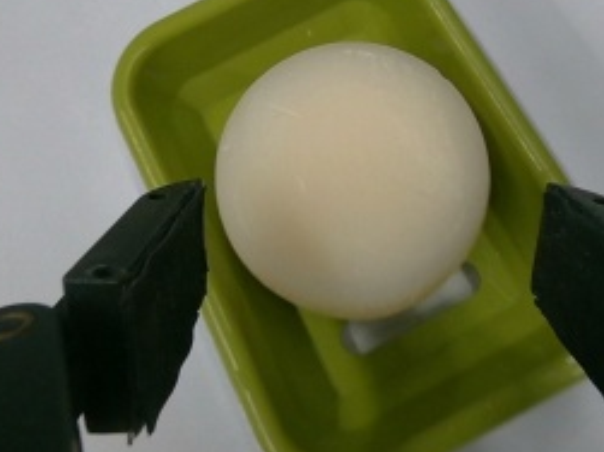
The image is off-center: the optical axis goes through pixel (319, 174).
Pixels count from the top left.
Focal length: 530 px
(1) Find the round cream ball in the camera frame (x right, y down, z forward) and report its coordinates in centimetres.
Solution: (0.8, 0.1, 11.8)
